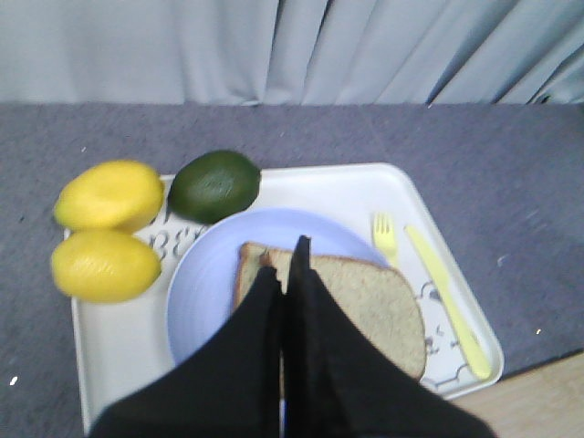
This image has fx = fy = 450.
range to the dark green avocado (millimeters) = 389
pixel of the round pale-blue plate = [206, 293]
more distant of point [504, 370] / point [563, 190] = point [563, 190]
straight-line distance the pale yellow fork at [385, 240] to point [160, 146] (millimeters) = 260
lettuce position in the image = Not in the image.
